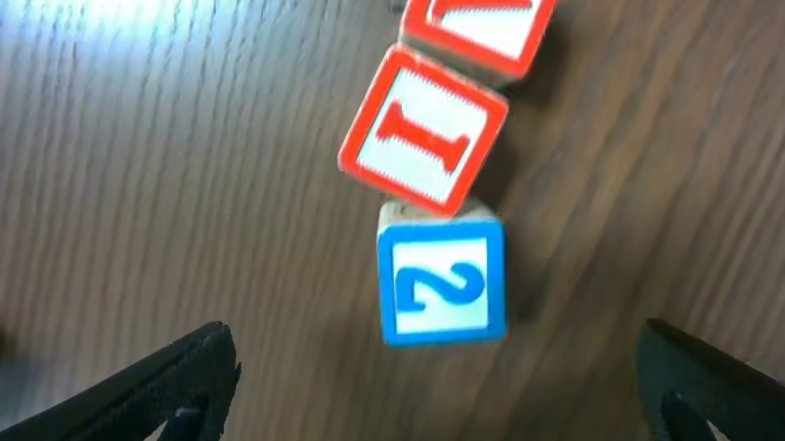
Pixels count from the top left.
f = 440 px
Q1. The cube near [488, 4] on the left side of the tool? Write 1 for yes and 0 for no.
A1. 0

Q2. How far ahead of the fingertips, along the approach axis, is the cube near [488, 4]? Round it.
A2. 0.03 m or so.

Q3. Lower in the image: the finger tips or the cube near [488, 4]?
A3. The finger tips are lower in the image.

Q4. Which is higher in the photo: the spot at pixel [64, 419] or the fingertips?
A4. In the photo, the fingertips appear higher than the spot at pixel [64, 419].

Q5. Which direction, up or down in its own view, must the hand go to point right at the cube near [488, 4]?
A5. Should be up.

